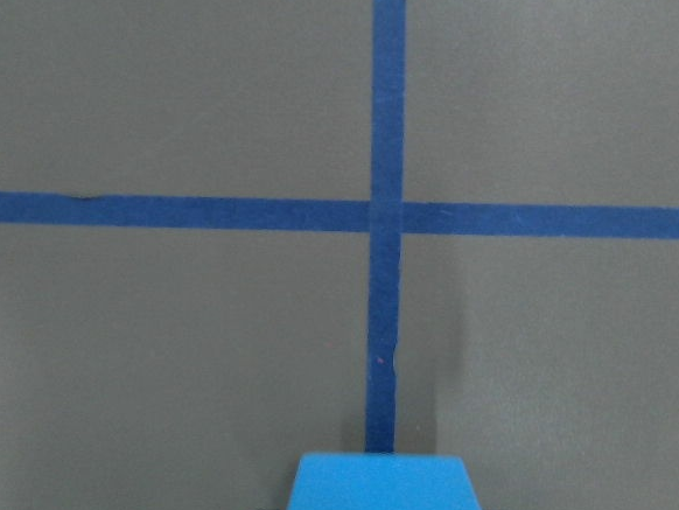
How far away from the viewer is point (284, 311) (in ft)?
0.570

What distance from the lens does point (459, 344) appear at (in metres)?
0.175

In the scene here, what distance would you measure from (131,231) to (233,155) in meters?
0.041

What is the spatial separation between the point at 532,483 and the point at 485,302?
6.5 centimetres

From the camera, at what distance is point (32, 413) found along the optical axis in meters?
0.180

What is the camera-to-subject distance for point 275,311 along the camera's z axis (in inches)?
6.84

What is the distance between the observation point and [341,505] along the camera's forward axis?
0.138 m

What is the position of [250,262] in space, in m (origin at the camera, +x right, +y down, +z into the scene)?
(-0.028, 0.002, 0.171)

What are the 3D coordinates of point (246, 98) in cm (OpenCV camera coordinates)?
(-2.8, -4.8, 16.3)

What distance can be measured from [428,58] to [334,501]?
12.7cm

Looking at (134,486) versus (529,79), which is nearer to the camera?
(529,79)

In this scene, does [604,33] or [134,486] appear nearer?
[604,33]

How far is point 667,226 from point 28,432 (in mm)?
219

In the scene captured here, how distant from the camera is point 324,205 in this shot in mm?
168

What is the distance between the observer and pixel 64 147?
16.6cm

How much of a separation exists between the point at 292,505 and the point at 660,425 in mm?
124

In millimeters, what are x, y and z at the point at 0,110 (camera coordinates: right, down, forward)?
(-105, -45, 164)

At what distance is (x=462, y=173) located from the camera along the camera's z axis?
0.547ft

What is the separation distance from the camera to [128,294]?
173mm

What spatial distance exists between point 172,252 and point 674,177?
0.520 ft
